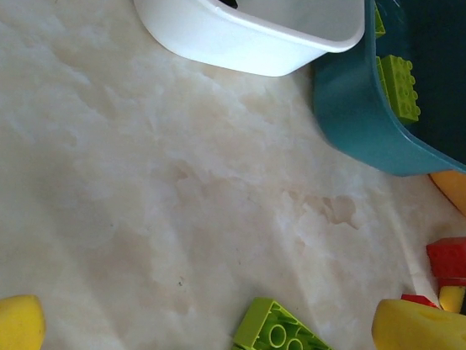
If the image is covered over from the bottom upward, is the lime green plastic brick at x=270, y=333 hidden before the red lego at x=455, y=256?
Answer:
Yes
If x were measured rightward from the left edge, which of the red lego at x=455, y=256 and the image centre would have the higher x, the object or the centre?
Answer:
The object
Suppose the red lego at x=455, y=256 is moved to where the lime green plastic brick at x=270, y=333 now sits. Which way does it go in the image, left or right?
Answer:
Left
